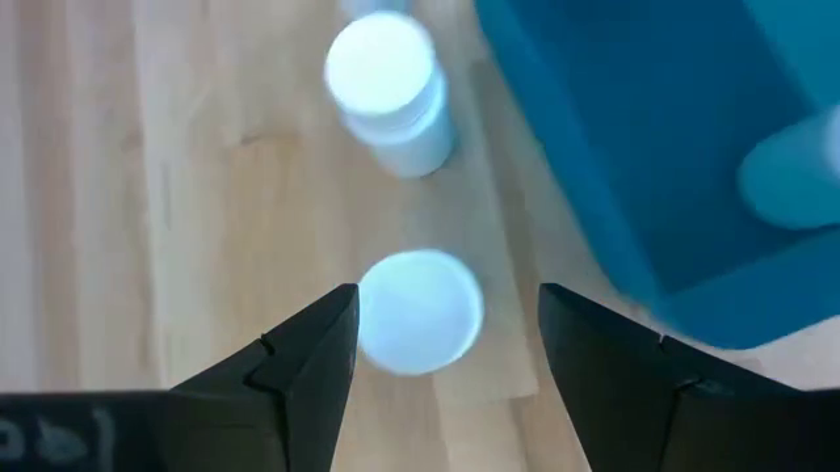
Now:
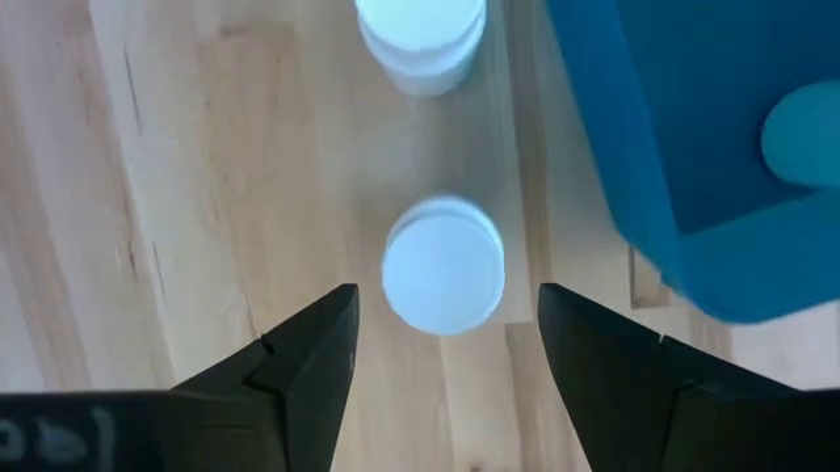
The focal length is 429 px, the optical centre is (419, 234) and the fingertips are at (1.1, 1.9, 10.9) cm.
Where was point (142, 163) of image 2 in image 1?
[166, 252]
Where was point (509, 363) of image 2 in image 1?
[519, 446]
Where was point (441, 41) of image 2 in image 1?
[400, 104]
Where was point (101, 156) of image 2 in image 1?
[133, 248]
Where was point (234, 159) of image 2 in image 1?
[245, 244]
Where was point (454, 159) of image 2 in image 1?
[446, 234]
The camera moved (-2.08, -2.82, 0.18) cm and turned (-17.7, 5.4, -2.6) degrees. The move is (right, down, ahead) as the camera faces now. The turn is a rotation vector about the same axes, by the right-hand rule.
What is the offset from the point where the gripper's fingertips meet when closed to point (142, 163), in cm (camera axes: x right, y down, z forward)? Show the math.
Match in image 1: (166, 252)
Lens distortion: small
With the camera's turn undone = (166, 252) rotated by (17.7, -5.4, 2.6) degrees = (98, 99)
Disparity in y = 99 - 163 = -64 px
Pixels from centre = 99 - 234 = -135 px
Depth = (focal length · move down - pixels from centre · move ahead) / disparity = (429 · (-2.82) - (-135) · 0.18) / (-64) = (-1209.78 - (-24.3)) / (-64) = -1185.48 / (-64) = 18.5 cm
Right of the camera = (x - centre x) · depth / focal length = (142 - 419) · 18.5 / 429 = -11.9 cm
Down from the camera = (y - centre y) · depth / focal length = (163 - 234) · 18.5 / 429 = -3.1 cm
From the fingertips = (right, down, depth) - fingertips = (-11.9, -3.1, 18.5) - (1.1, 1.9, 10.9) = (-13.0, -5.0, 7.6) cm
Between the fingers? no
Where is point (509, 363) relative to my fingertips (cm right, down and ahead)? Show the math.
Match in image 1: (519, 446)
Lens distortion: small
With the camera's turn undone = (519, 446) rotated by (17.7, -5.4, 2.6) degrees = (464, 300)
Disparity in y = 300 - 363 = -63 px
Pixels from centre = 300 - 234 = 66 px
Depth = (focal length · move down - pixels from centre · move ahead) / disparity = (429 · (-2.82) - 66 · 0.18) / (-63) = (-1209.78 - 11.88) / (-63) = -1221.66 / (-63) = 19.4 cm
Right of the camera = (x - centre x) · depth / focal length = (509 - 419) · 19.4 / 429 = 4.1 cm
Down from the camera = (y - centre y) · depth / focal length = (363 - 234) · 19.4 / 429 = 5.8 cm
From the fingertips = (right, down, depth) - fingertips = (4.1, 5.8, 19.4) - (1.1, 1.9, 10.9) = (3.0, 3.9, 8.5) cm
Between the fingers? no
